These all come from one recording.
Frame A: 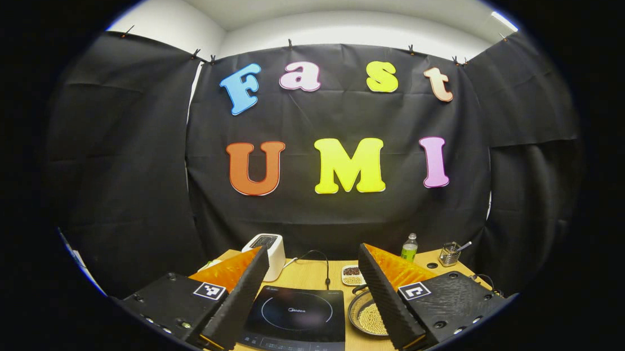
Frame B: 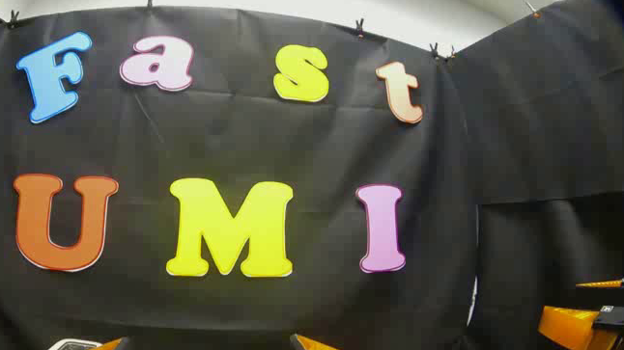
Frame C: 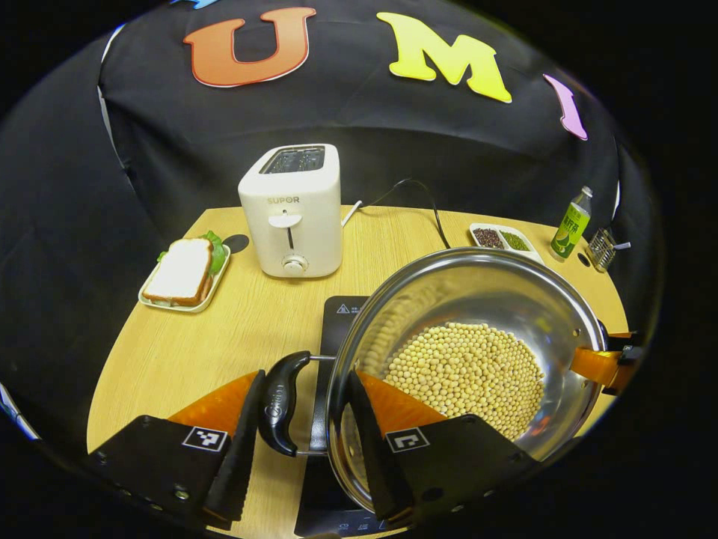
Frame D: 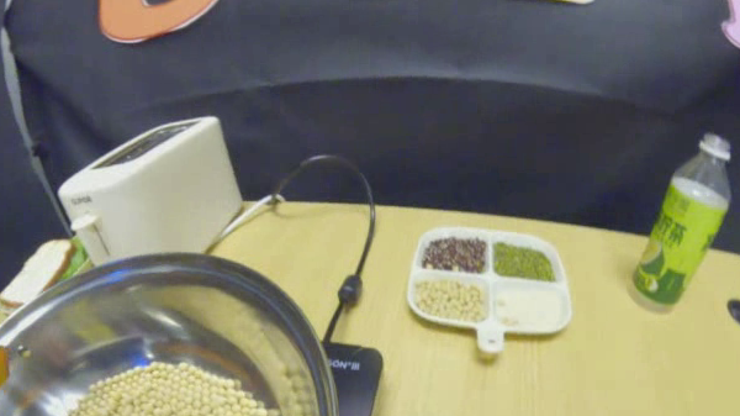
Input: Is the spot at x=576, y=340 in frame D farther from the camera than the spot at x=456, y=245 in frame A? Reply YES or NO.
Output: NO
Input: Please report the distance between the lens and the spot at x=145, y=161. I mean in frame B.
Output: 72.1 cm
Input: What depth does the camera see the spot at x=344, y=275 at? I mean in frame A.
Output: 61.4 cm
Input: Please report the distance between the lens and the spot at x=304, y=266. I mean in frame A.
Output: 71.0 cm
